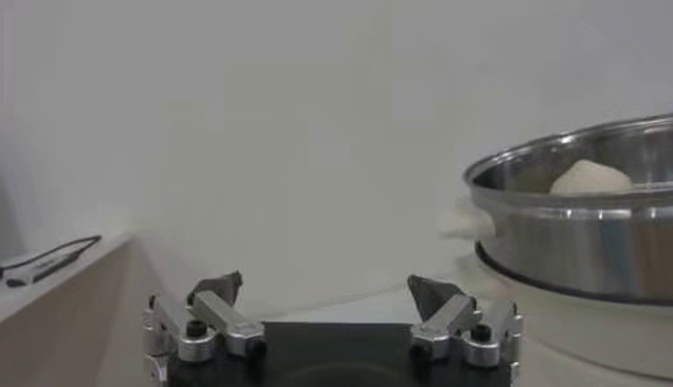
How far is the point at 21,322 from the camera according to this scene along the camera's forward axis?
744 mm

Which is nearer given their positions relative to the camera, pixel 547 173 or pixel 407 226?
pixel 547 173

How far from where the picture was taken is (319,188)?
70.0cm

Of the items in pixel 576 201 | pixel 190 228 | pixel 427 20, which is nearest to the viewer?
pixel 576 201

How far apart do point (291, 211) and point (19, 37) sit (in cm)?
53.7

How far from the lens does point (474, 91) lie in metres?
0.672

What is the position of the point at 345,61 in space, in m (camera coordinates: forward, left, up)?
(0.667, -0.013, 0.207)

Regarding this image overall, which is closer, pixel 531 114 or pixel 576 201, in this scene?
pixel 576 201

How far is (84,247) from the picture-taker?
0.595 metres

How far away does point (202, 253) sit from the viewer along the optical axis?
2.364 ft

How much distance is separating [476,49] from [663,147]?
0.290 meters

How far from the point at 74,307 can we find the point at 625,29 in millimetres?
997

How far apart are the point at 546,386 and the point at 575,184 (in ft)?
0.623

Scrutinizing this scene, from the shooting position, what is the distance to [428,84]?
0.672 meters

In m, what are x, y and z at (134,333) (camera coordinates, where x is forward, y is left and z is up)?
(0.751, 0.359, -0.248)

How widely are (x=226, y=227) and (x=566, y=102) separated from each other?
0.569m

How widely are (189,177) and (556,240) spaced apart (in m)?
0.559

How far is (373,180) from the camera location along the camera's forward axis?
697 millimetres

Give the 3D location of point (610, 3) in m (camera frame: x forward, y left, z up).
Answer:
(0.645, -0.403, 0.280)

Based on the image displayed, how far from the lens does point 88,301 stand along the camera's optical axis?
736 millimetres

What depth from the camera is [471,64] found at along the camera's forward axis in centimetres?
66.6

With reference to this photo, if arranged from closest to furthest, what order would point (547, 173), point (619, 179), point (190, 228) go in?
point (619, 179) → point (547, 173) → point (190, 228)

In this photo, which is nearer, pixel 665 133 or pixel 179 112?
pixel 665 133
